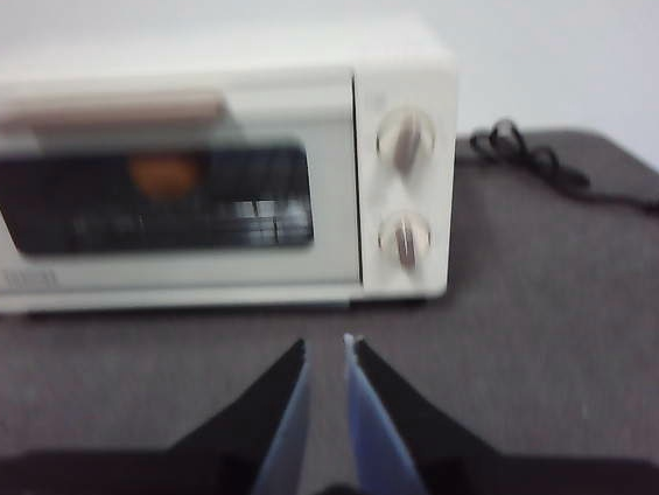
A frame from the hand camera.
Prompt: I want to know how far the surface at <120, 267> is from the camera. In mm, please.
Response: 403 mm.

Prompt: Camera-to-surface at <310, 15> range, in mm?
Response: 710 mm.

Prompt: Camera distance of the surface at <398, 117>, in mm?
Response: 331 mm.

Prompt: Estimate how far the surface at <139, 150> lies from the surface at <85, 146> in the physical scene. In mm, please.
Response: 34 mm.

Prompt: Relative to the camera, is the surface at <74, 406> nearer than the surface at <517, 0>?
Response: Yep.

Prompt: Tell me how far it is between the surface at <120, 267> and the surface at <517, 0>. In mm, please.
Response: 623 mm.

